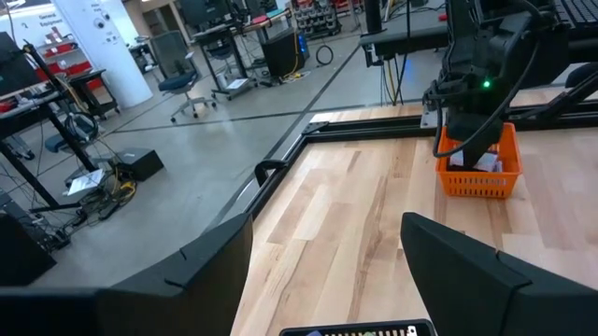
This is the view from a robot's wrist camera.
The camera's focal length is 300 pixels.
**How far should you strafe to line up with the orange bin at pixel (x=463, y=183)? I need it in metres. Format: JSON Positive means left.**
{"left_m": -0.239}

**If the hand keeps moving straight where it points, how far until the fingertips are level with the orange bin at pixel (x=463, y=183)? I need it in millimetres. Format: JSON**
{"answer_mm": 334}

